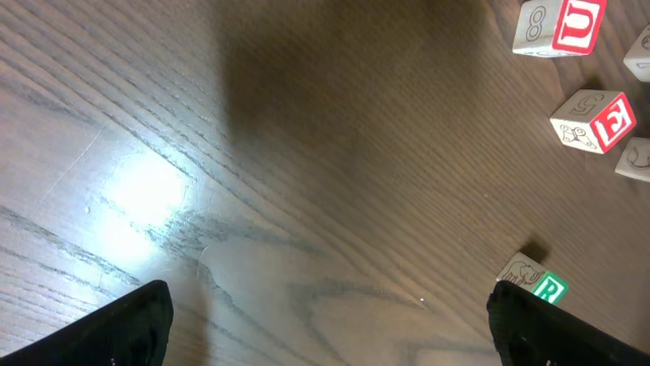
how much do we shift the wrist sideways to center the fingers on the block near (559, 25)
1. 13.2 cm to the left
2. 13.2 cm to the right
2. 13.2 cm to the right
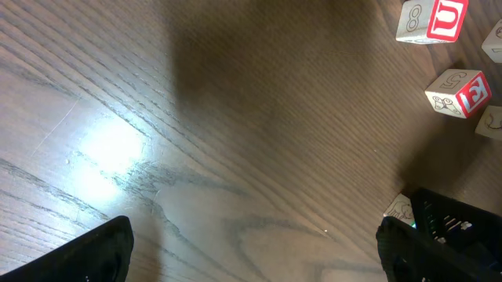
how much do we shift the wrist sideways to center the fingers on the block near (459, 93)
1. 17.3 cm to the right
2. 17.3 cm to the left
1. 17.3 cm to the right
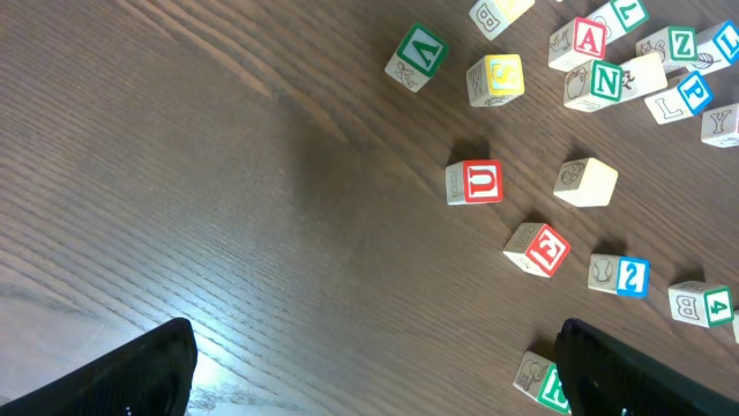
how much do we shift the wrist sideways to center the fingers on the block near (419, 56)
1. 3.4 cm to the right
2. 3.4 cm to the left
1. 3.4 cm to the right
